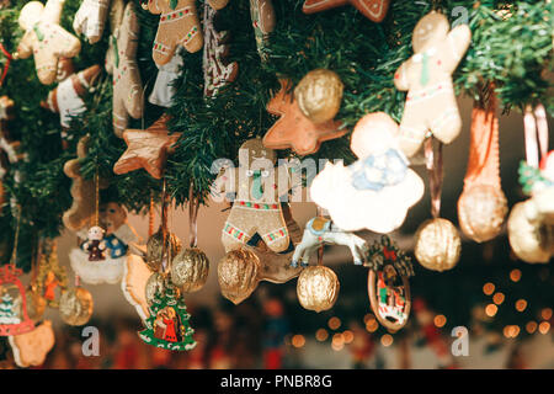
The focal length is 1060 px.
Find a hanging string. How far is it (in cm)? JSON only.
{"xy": [433, 174], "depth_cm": 77.5}
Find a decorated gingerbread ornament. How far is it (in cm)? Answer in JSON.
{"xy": [431, 83], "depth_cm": 73.1}
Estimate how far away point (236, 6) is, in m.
0.886
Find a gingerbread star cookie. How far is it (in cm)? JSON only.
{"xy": [297, 126], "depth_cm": 80.4}
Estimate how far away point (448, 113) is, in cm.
72.2
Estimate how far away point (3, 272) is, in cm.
106.0
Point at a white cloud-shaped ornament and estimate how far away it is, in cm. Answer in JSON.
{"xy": [369, 180], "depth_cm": 74.4}
